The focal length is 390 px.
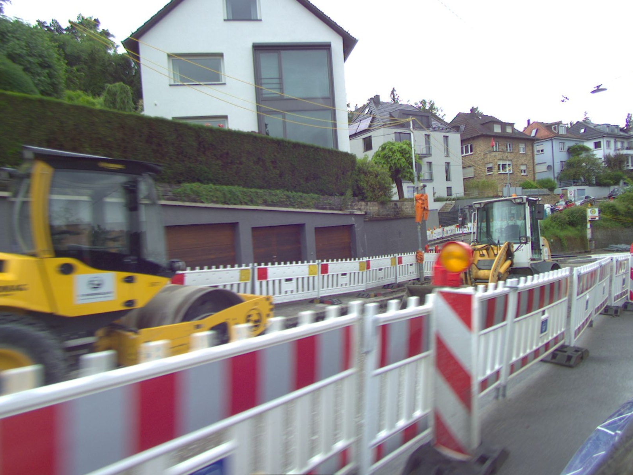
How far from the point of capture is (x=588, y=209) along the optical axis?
119 ft

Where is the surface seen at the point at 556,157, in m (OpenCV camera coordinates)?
(37.12, -11.94, 63.02)

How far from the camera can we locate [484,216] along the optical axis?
10.5m

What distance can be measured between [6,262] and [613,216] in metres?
46.8

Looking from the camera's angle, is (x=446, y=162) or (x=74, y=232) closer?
(x=74, y=232)

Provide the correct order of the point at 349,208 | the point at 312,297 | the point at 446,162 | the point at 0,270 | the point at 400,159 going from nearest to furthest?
1. the point at 0,270
2. the point at 312,297
3. the point at 349,208
4. the point at 400,159
5. the point at 446,162

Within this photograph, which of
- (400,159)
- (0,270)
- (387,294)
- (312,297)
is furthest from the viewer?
(400,159)

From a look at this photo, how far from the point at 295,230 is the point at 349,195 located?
3140 millimetres

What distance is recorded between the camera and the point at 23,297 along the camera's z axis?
3.63 m

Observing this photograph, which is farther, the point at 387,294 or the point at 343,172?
the point at 343,172

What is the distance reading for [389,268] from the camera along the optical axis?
1359cm

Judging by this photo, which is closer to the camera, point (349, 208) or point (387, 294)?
point (387, 294)

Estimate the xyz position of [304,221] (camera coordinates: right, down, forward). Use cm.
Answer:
(-39, -49, 1263)

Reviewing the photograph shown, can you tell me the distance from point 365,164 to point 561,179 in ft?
196

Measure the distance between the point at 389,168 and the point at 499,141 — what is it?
44101 mm

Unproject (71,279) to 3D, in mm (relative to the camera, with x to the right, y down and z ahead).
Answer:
(-2596, 430, 4021)

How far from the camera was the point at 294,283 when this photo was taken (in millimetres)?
10065

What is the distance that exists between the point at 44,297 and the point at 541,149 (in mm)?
73673

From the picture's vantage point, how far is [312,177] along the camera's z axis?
44.5 feet

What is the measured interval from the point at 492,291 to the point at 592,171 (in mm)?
64220

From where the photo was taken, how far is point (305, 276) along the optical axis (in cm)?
1037

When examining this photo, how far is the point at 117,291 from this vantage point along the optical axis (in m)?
4.35

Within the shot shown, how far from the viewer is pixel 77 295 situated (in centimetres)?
406
